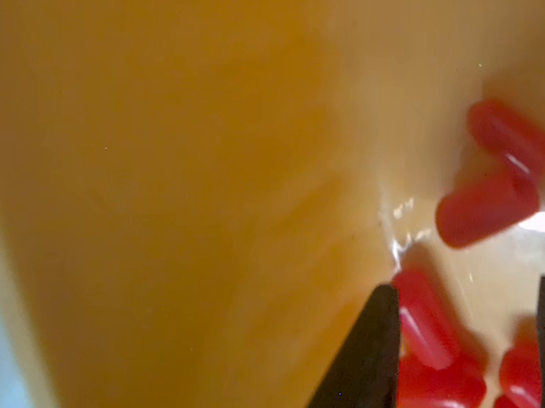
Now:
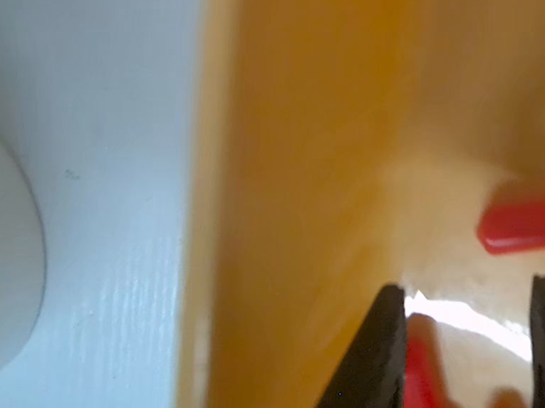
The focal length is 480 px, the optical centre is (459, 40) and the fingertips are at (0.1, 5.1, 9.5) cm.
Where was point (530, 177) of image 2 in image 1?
[516, 65]
